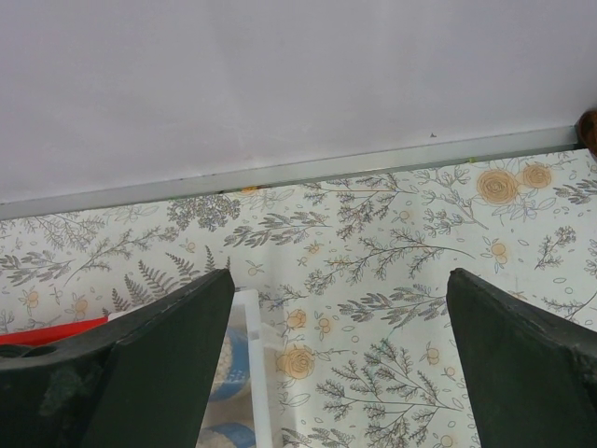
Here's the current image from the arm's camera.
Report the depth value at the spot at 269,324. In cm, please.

38.3 centimetres.

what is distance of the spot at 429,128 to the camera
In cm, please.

40.7 centimetres.

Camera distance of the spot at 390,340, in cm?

35.4 centimetres.

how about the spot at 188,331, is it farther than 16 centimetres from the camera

Nope.

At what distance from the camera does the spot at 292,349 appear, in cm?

37.0 centimetres.

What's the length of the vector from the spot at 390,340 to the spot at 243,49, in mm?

268 millimetres.

